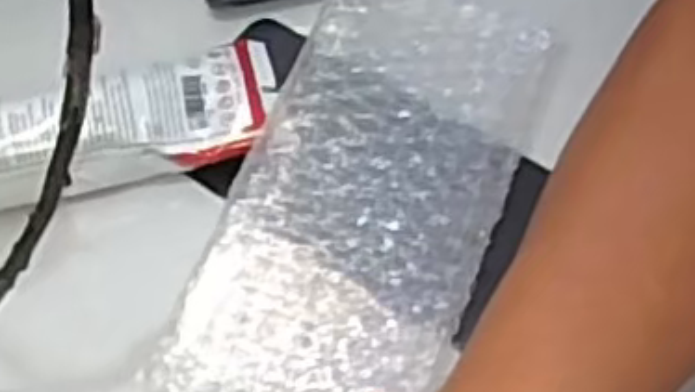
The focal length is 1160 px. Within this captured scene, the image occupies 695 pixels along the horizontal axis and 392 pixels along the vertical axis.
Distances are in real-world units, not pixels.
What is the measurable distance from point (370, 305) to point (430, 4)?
0.124m

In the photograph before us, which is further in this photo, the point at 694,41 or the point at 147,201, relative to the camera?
the point at 147,201

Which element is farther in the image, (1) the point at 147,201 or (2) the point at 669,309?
(1) the point at 147,201

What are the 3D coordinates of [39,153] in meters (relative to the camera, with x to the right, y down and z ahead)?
(-0.105, -0.015, 0.407)

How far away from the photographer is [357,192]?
0.395 metres

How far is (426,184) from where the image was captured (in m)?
0.398

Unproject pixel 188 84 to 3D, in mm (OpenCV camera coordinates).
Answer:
(-57, -40, 424)

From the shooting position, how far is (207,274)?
0.382 m

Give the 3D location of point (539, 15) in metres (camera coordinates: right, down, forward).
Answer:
(0.073, -0.068, 0.435)

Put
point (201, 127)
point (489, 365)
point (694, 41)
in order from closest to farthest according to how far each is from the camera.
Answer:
point (489, 365) < point (694, 41) < point (201, 127)

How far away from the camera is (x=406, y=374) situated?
0.375m

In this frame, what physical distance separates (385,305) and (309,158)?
0.057 meters

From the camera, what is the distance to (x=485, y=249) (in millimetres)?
395

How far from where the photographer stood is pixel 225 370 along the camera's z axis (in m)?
0.369

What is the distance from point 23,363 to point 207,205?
0.268 ft

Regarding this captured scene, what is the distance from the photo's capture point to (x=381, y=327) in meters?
0.379

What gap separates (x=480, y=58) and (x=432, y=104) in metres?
0.029

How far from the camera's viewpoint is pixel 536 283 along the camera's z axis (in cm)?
29.7

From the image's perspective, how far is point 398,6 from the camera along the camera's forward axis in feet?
1.427

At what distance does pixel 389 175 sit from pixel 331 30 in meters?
0.062

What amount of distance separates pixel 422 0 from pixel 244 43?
0.230 feet

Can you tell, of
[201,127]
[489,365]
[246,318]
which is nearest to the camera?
[489,365]

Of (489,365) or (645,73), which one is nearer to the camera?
(489,365)
